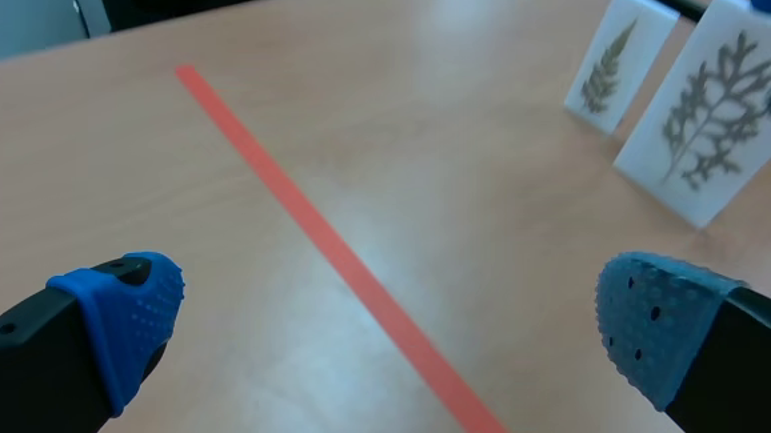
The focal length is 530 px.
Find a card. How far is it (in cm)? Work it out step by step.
Pixel: (635, 27)
Opposite edges: (591, 46), (644, 74)
Apparent span = √((644 − 591)² + (74 − 46)²) = 60 px
Physical span ≈ 5.2 cm
Depth = focal length × physical span ÷ apparent span = 530 × 5.2 ÷ 60 = 45.9 cm
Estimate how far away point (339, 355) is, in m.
0.315
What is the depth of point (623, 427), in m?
0.296
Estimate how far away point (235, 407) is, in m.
0.292
